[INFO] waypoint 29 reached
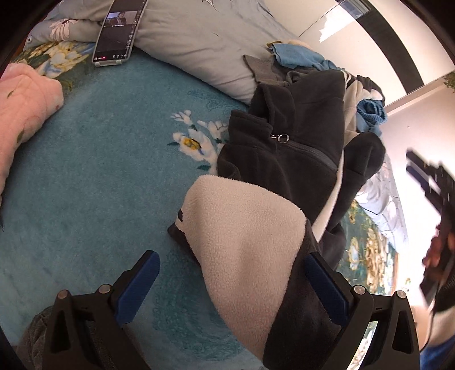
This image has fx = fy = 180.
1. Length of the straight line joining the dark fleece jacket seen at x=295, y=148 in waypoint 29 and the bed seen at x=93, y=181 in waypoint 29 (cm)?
Approximately 28.9 centimeters.
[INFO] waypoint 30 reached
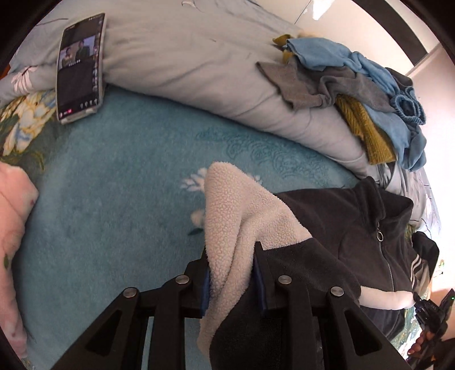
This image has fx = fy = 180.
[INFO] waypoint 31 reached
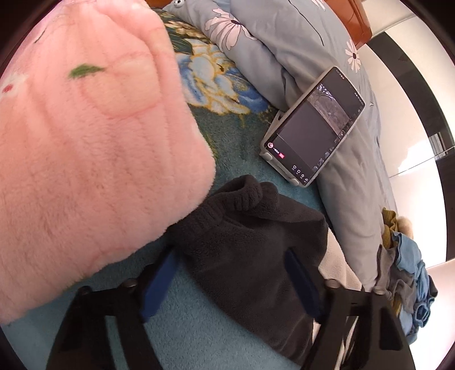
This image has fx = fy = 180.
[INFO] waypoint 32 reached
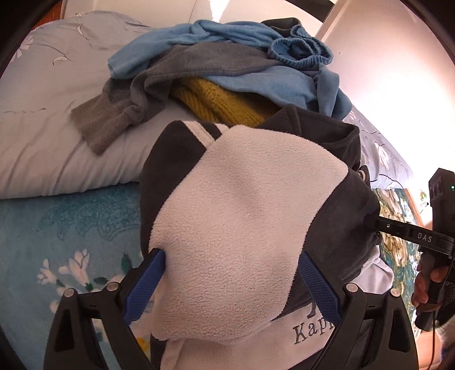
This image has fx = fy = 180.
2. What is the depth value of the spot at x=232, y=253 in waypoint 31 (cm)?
Approximately 11.6 centimeters.
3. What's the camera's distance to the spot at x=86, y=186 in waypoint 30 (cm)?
Approximately 14.0 centimeters.
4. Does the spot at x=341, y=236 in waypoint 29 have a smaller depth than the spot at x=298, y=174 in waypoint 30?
Nope.
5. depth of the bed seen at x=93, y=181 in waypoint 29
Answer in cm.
Approximately 16.1 centimeters.
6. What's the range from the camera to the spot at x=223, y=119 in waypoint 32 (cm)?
Approximately 18.6 centimeters.
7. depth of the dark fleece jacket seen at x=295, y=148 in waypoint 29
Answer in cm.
Approximately 26.0 centimeters.
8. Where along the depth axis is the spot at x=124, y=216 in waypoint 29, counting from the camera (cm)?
Approximately 17.2 centimeters.
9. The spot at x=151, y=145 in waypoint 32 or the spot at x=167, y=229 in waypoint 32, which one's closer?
The spot at x=167, y=229 in waypoint 32.
